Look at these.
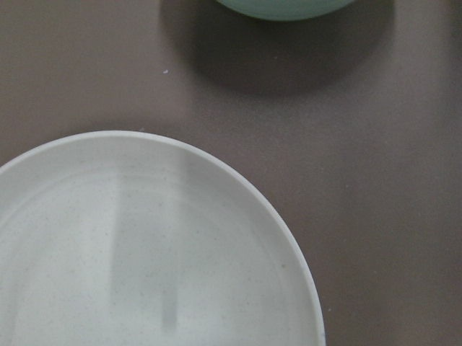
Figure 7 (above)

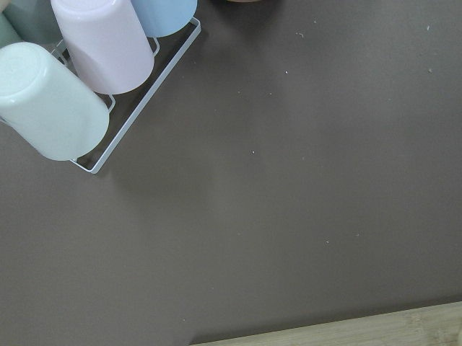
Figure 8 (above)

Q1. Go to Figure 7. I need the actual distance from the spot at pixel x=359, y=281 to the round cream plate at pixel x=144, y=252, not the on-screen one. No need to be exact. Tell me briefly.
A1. It comes to 114 millimetres.

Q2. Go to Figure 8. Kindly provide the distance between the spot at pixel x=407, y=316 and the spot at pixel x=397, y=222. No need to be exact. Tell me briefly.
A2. About 99 millimetres apart.

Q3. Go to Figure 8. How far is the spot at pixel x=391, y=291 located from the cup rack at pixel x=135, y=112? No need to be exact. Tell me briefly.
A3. About 354 millimetres apart.

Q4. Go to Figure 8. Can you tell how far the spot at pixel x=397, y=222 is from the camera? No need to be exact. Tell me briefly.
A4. It's about 385 millimetres away.

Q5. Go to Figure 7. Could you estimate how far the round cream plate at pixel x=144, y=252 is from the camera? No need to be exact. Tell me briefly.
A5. Roughly 178 millimetres.

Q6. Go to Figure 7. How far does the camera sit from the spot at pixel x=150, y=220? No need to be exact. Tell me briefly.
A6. Roughly 180 millimetres from the viewpoint.

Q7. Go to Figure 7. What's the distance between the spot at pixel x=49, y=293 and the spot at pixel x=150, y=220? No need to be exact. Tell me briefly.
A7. It comes to 66 millimetres.

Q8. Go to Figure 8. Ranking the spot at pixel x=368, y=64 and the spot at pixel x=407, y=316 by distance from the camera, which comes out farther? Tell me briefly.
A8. Looks like the spot at pixel x=368, y=64.

